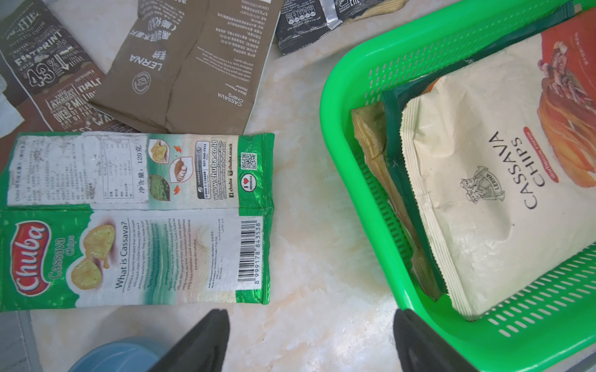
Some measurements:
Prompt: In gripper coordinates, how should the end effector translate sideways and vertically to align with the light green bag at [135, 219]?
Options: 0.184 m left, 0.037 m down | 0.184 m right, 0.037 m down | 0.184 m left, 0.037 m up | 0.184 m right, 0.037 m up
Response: 0.184 m left, 0.037 m down

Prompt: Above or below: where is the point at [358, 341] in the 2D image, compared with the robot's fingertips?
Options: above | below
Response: below

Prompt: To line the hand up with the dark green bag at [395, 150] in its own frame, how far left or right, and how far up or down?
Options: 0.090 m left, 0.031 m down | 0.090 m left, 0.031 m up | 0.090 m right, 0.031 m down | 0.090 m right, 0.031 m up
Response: 0.090 m right, 0.031 m up

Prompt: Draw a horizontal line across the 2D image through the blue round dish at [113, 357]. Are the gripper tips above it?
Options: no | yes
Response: yes

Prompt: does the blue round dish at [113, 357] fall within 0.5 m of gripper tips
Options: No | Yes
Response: Yes

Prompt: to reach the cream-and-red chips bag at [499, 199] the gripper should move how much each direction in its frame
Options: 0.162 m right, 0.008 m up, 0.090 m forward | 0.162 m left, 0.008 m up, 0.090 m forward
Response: 0.162 m right, 0.008 m up, 0.090 m forward

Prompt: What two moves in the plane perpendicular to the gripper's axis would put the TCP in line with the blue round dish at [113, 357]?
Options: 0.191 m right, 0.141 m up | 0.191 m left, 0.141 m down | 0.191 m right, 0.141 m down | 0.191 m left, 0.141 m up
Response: 0.191 m left, 0.141 m down

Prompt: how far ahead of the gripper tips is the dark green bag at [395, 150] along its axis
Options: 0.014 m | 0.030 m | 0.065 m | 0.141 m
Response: 0.141 m

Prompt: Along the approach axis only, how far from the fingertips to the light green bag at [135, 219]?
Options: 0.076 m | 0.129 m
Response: 0.129 m

